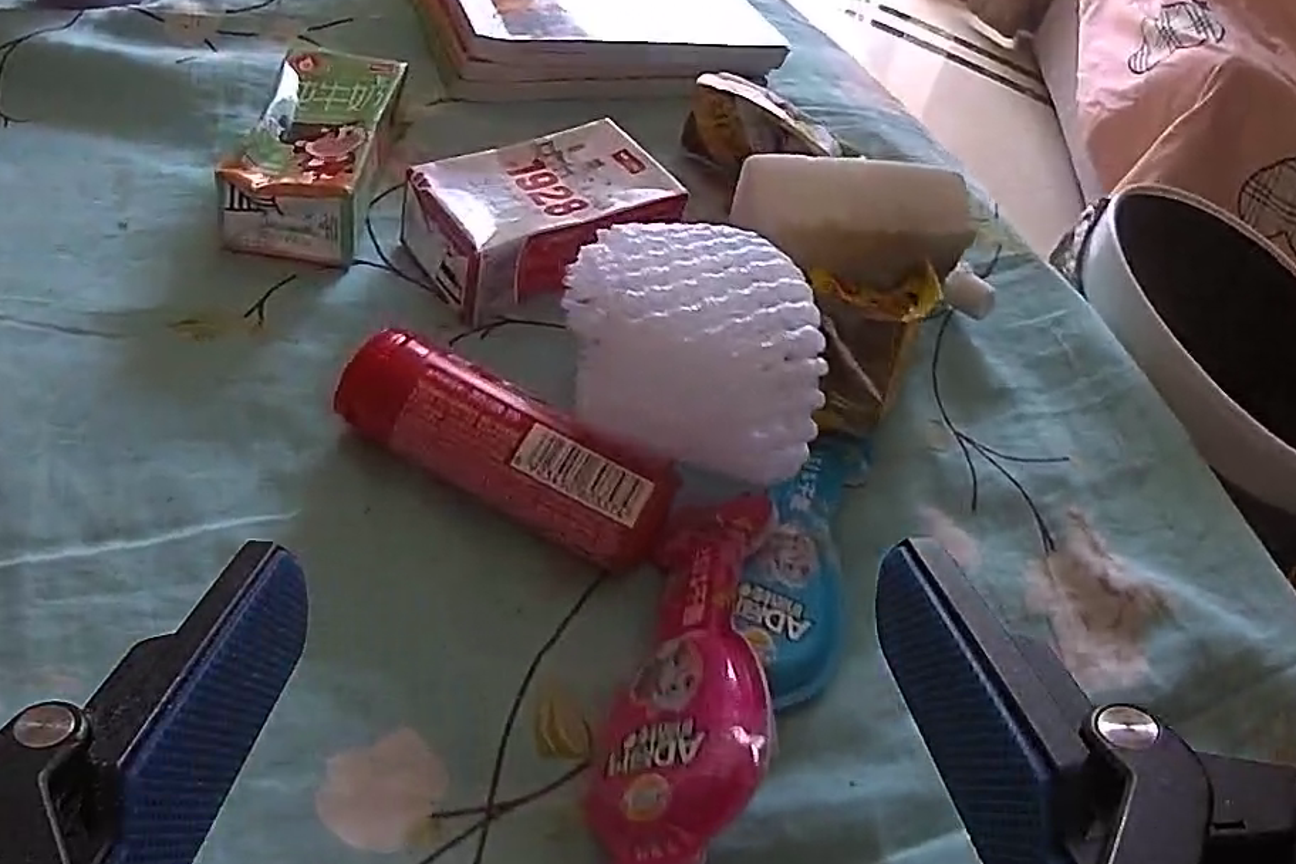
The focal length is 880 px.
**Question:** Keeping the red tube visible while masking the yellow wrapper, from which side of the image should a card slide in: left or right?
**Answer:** Right.

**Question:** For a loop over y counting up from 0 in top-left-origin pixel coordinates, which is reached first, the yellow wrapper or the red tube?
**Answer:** The yellow wrapper.

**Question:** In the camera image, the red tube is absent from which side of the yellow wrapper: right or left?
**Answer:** Right.

